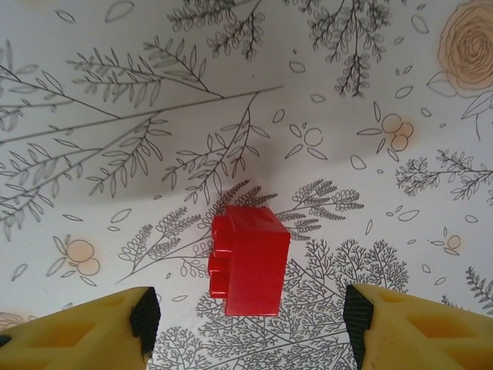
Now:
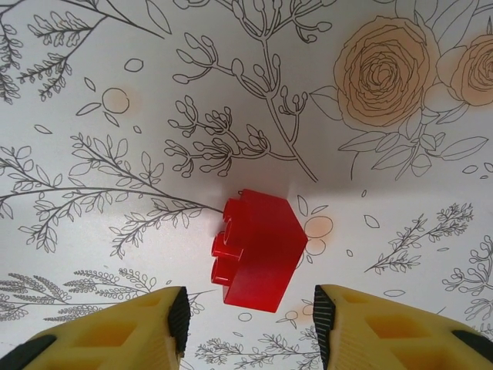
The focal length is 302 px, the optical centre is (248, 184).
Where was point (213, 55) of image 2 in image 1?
out of view
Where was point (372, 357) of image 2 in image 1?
on the gripper
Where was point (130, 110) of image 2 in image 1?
out of view
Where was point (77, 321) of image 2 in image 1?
on the gripper
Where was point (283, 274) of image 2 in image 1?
moved
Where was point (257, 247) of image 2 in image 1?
moved
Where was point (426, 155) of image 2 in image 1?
out of view
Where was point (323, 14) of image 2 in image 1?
out of view
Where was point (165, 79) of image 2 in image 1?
out of view
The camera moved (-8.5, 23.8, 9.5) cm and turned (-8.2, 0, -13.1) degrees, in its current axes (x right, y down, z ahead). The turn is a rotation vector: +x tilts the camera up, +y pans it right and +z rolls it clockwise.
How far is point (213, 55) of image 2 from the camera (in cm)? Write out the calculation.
Match in image 1: out of view, so can't triangulate
Depth by eye ≈ 10.2 cm
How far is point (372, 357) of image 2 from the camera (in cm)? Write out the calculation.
Match in image 1: it moves with the camera, so can't triangulate
Depth by eye ≈ 5.5 cm
